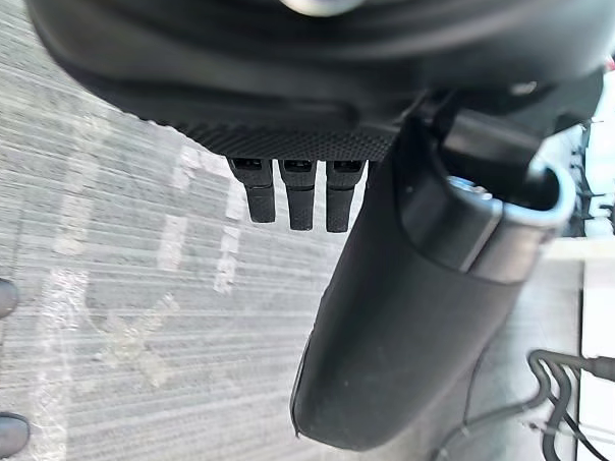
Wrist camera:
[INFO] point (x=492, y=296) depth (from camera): 4.6 cm.
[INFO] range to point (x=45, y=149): 51.5 cm.
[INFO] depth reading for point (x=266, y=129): 7.5 cm.
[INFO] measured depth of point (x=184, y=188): 64.7 cm.
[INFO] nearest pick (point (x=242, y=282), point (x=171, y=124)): Point (x=171, y=124).
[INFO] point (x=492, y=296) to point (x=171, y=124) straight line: 6.7 cm.
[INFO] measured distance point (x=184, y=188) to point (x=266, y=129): 62.4 cm.
